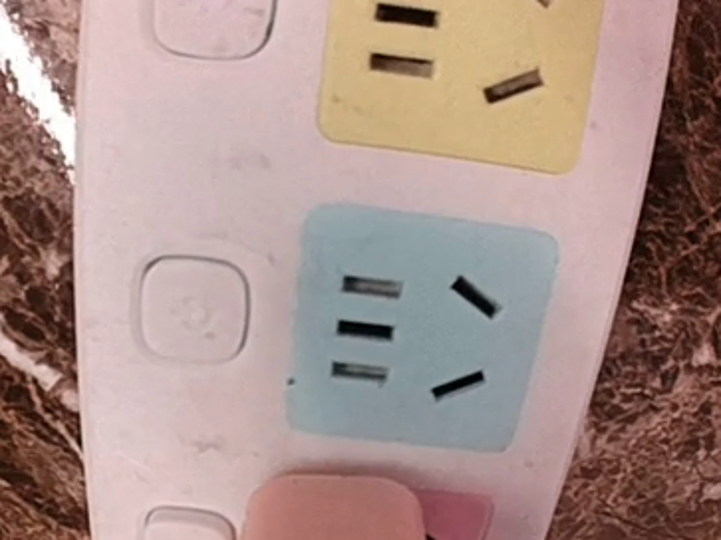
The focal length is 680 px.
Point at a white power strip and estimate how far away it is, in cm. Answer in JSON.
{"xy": [370, 100], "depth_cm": 8.0}
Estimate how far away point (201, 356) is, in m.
0.10
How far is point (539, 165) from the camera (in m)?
0.08
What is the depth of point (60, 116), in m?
0.11
